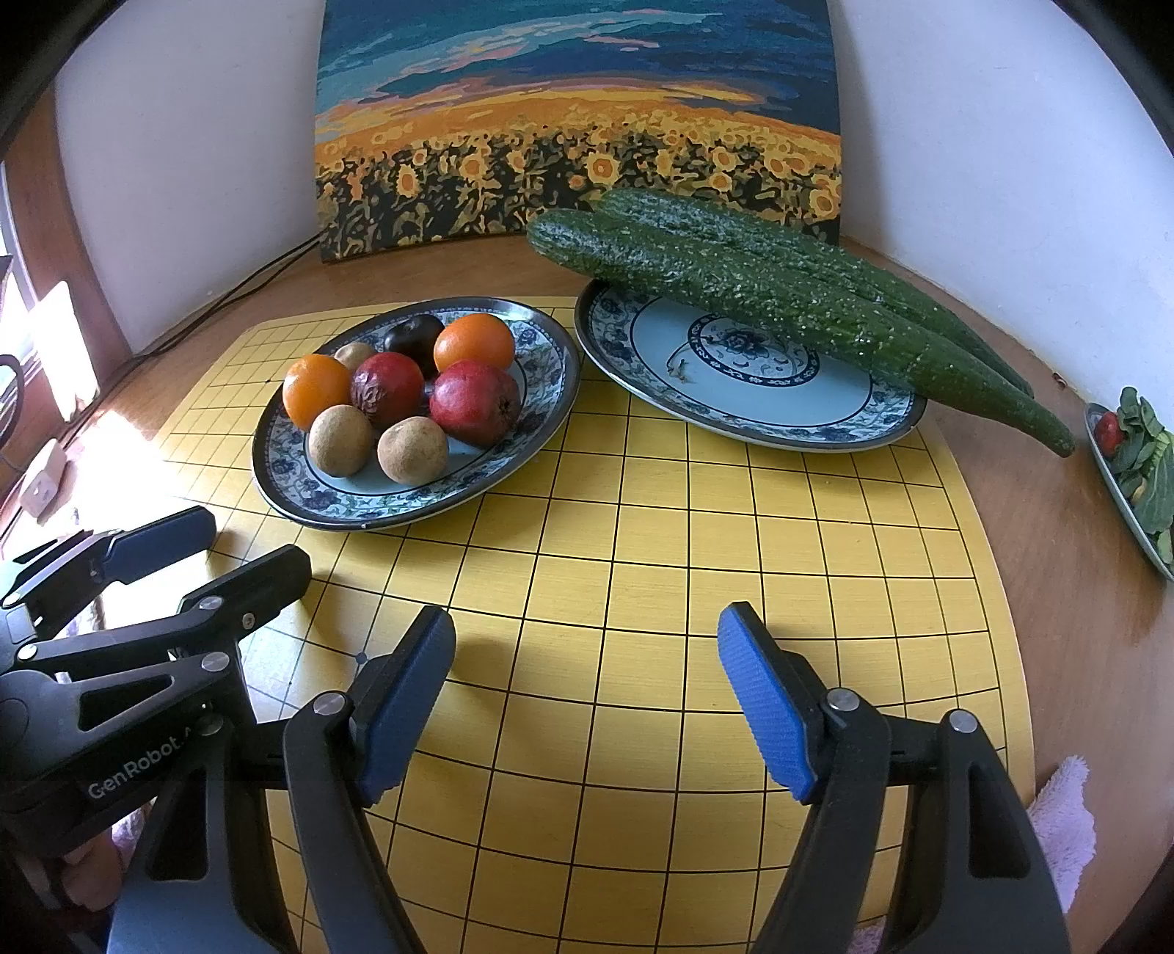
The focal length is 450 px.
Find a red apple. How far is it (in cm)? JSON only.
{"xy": [475, 402], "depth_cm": 14.3}
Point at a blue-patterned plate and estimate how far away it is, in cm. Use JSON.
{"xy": [715, 372], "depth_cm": 18.5}
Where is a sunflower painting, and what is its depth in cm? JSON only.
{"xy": [462, 117], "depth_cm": 27.1}
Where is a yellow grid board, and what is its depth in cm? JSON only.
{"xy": [585, 800], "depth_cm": 9.2}
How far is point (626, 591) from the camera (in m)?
0.129
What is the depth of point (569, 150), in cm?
29.0
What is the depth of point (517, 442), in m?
0.157
